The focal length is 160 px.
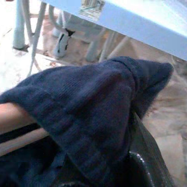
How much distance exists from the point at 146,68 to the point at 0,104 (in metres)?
0.07

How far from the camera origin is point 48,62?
1.05 meters

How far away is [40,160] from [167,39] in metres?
0.29

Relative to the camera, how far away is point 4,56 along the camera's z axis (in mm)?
958

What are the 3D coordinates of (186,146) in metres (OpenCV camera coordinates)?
(0.629, 0.356, 1.051)

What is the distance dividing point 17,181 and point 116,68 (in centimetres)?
8.7

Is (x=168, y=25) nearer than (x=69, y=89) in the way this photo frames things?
No

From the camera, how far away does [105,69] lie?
0.07 metres

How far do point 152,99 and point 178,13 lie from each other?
354 mm

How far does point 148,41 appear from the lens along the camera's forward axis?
28.8cm

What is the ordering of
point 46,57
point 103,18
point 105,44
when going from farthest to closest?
point 46,57, point 105,44, point 103,18

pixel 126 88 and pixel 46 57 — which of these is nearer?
pixel 126 88

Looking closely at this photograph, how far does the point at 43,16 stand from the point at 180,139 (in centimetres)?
111.3

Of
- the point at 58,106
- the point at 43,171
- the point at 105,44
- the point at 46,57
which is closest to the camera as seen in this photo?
the point at 58,106

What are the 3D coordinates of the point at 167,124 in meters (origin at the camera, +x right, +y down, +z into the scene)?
(0.520, 0.218, 1.099)

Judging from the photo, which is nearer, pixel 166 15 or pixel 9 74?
pixel 166 15

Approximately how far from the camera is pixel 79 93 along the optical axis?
0.194ft

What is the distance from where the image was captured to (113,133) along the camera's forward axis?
2.37 inches

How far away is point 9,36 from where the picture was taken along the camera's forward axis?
1062mm

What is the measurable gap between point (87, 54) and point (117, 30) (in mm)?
912

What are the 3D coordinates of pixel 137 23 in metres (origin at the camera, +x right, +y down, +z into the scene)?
(0.075, -0.120, 0.265)

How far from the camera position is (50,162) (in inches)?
3.80

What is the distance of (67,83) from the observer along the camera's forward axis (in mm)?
62
